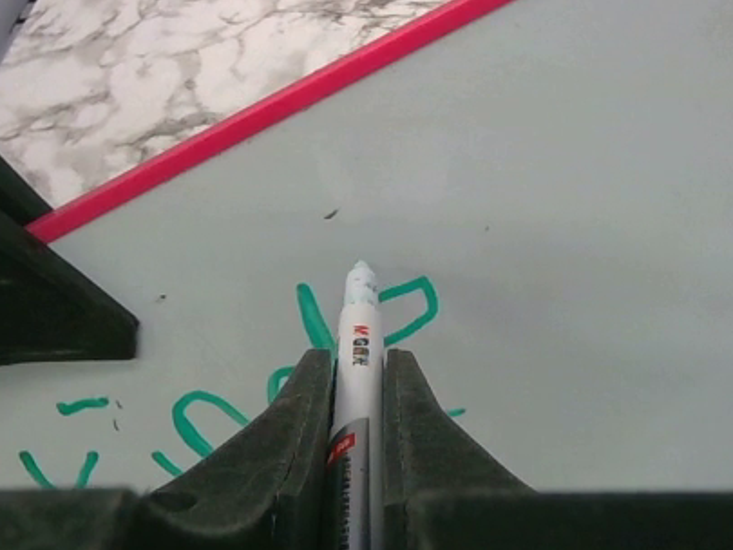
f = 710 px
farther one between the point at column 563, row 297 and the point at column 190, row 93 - The point at column 190, row 93
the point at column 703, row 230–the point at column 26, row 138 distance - 62 centimetres
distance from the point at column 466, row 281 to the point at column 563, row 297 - 3 centimetres
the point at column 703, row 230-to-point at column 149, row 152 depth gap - 39 centimetres
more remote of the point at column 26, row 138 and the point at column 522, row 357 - The point at column 26, row 138
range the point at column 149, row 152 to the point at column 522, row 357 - 45 centimetres
